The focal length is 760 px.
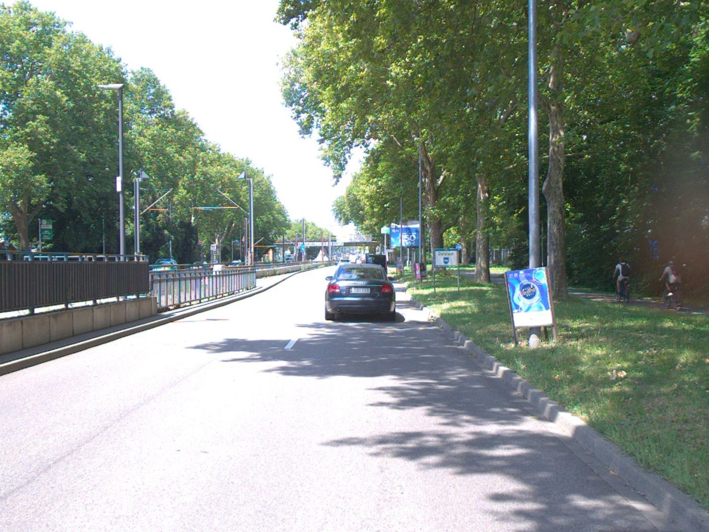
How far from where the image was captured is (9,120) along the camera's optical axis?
67.0 m

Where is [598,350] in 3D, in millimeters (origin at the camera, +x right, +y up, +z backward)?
(3213, -1057, -9984)

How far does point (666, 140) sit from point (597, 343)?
1034 inches

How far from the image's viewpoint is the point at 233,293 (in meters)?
30.2

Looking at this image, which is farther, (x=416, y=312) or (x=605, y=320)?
(x=416, y=312)

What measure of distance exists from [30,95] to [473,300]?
164 feet

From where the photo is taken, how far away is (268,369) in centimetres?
1039

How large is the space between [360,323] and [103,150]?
188 ft

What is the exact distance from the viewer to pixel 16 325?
36.8 ft

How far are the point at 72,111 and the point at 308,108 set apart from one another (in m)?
25.6

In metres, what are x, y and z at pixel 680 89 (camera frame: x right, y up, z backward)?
(13.19, 6.78, -30.47)

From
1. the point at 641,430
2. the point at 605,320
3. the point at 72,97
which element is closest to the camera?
the point at 641,430

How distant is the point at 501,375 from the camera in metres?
10.1

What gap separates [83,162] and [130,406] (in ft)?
237

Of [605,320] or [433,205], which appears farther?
[433,205]

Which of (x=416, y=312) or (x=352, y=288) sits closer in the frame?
(x=352, y=288)

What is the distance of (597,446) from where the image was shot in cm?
617

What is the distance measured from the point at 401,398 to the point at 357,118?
137ft

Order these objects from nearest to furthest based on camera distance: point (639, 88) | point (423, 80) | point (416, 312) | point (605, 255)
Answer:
1. point (423, 80)
2. point (416, 312)
3. point (639, 88)
4. point (605, 255)

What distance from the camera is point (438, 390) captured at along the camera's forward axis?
8.75 metres

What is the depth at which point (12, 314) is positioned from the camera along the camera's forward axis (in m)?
11.4

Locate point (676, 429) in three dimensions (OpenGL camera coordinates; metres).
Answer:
(2.50, -1.21, -5.88)

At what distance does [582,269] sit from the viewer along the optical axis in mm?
55564
